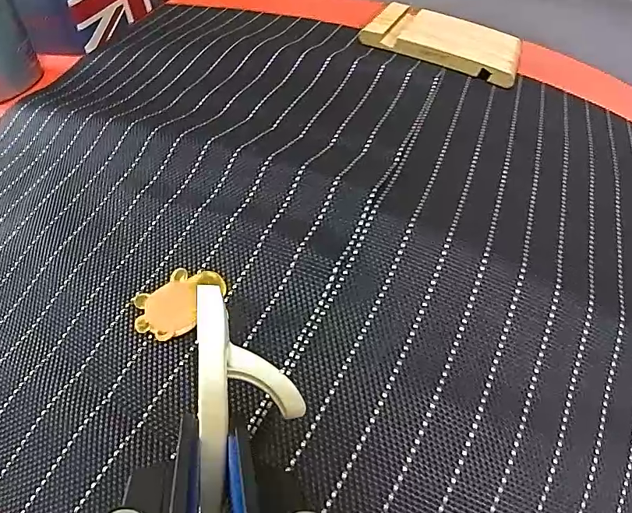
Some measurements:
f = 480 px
please estimate depth for pixel x=48, y=388
a: 8.3 cm
b: 88.4 cm
c: 18.3 cm
d: 40.2 cm
c
how much further back is pixel x=5, y=339 compared to pixel x=34, y=510
a: 2.9 cm
b: 5.0 cm
b
How far away does pixel x=26, y=146 sit from the point where this was shot?
a: 29.6 cm
b: 16.0 cm
c: 8.6 cm
a
